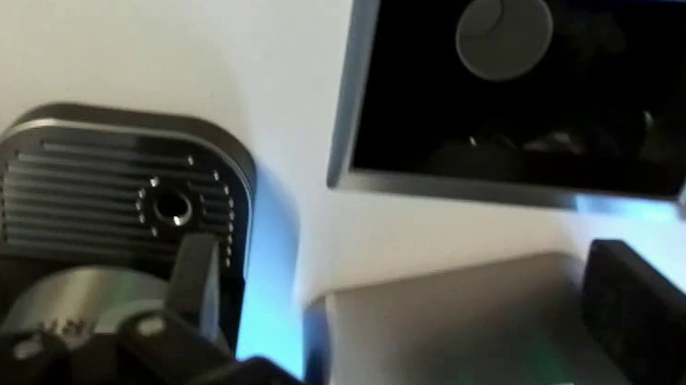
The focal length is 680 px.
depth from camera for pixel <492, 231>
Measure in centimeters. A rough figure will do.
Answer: around 57 centimeters
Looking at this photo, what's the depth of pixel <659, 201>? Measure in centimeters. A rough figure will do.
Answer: around 56 centimeters
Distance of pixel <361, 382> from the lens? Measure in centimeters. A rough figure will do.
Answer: around 49 centimeters
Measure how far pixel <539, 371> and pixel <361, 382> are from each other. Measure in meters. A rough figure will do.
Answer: around 0.12 meters
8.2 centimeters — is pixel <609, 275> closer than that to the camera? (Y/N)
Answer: N
